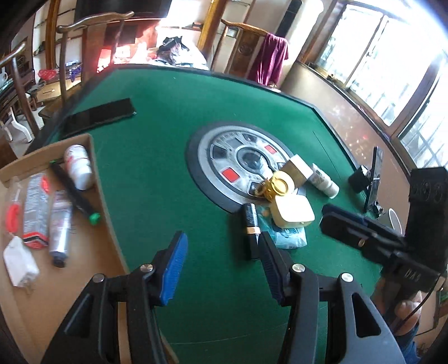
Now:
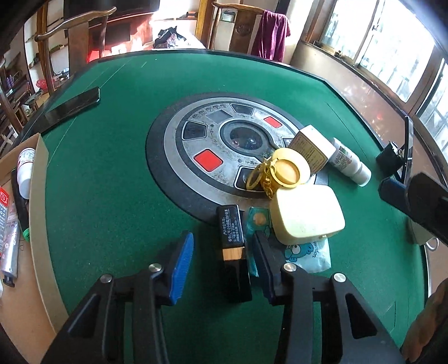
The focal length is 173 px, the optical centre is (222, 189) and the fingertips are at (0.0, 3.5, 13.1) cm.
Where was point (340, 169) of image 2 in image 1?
[315, 186]
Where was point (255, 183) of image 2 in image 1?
[261, 192]
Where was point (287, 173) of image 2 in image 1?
[281, 186]
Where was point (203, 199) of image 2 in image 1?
[229, 199]
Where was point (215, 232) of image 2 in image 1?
[239, 219]
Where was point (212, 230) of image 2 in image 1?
[237, 218]
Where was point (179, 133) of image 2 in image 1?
[208, 153]
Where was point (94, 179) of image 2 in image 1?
[147, 179]
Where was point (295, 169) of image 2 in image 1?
[285, 184]
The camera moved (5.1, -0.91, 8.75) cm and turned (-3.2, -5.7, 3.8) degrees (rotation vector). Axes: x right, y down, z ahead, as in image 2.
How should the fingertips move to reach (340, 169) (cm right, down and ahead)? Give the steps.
Match in image 1: (315, 186)
Lens distortion: too large to triangulate
Depth by eye ≈ 19.6 cm
Right of the camera ≈ 16.2 cm
Down from the camera ≈ -2.7 cm
Offset = (right, down, depth) - fingertips = (16.2, -2.7, 19.6) - (0.0, 3.5, 13.1) = (16.2, -6.2, 6.5) cm
Between the fingers? no
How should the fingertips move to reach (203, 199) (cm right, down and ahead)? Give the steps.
Match in image 1: (229, 199)
Lens distortion: small
With the camera's turn undone = (229, 199) rotated by (3.2, 5.7, -3.8) degrees = (247, 188)
Shift in x = 247 - 203 = 44 px
Pixels from centre = 247 - 222 = 25 px
Depth = (focal length · move right - pixels from centre · move ahead) / shift = (173 · 5.1 - 25 · 8.75) / 44 = (882.3 - 218.75) / 44 = 663.55 / 44 = 15.1 cm
Right of the camera = (x - centre x) · depth / focal length = (203 - 222) · 15.1 / 173 = -1.7 cm
Down from the camera = (y - centre y) · depth / focal length = (199 - 189) · 15.1 / 173 = 0.9 cm
Offset = (right, down, depth) - fingertips = (-1.7, 0.9, 15.1) - (0.0, 3.5, 13.1) = (-1.7, -2.6, 2.0) cm
Between the fingers? no
